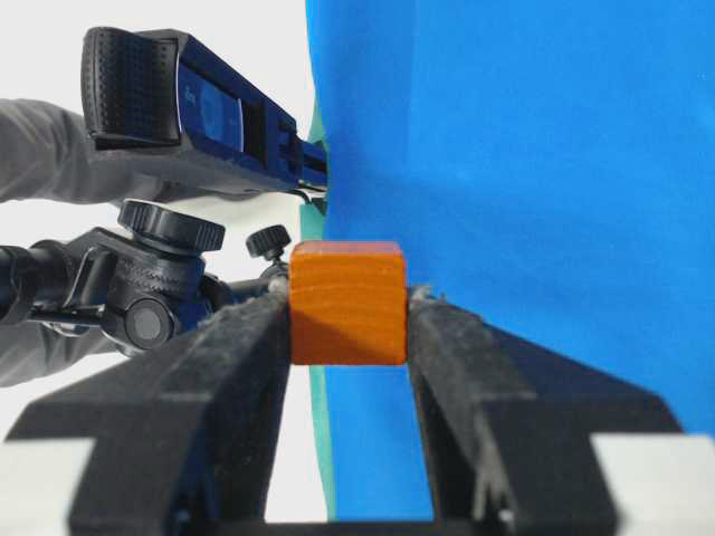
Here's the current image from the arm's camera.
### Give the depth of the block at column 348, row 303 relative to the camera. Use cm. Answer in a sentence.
Measured from the camera, the block at column 348, row 303 is 15.2 cm away.

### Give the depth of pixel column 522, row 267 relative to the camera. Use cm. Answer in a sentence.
Measured from the camera, pixel column 522, row 267 is 40.4 cm away.

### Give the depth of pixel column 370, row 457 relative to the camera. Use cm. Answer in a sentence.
Measured from the camera, pixel column 370, row 457 is 40.9 cm away.

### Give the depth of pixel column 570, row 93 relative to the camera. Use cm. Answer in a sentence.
Measured from the camera, pixel column 570, row 93 is 39.6 cm away.

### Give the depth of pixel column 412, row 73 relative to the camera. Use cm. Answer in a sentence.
Measured from the camera, pixel column 412, row 73 is 41.3 cm away.

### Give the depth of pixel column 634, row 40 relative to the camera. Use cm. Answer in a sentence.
Measured from the camera, pixel column 634, row 40 is 38.7 cm away.

